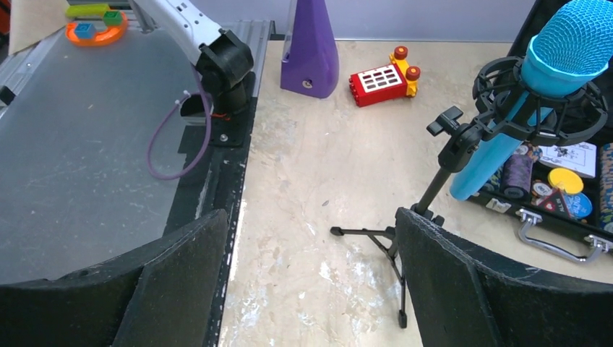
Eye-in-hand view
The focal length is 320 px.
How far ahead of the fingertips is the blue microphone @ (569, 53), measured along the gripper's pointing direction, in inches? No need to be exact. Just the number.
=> 4
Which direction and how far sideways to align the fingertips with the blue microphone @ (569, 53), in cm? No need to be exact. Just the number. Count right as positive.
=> +17
